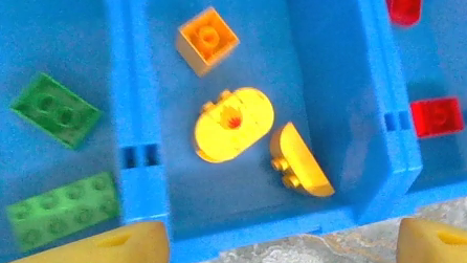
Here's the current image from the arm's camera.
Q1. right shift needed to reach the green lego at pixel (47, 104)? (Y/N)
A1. N

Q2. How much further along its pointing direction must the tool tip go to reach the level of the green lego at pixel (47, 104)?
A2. ~7.1 in

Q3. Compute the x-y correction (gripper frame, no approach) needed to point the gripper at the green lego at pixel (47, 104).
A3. left by 6.4 in / down by 2.4 in

